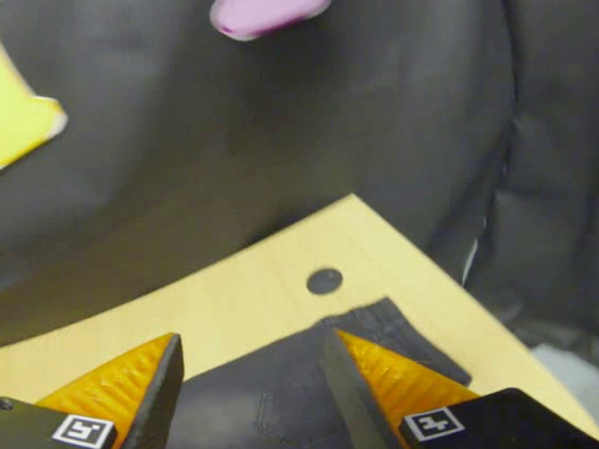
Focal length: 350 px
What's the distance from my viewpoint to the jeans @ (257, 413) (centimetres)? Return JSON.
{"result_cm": 34.4}
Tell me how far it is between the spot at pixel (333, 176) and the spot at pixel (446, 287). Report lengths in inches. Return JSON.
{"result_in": 12.0}
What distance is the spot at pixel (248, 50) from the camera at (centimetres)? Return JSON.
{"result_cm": 43.5}
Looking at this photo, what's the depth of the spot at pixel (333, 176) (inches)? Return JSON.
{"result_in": 24.3}
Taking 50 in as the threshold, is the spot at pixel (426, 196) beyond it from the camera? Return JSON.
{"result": false}
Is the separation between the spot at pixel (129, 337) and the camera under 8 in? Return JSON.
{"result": false}
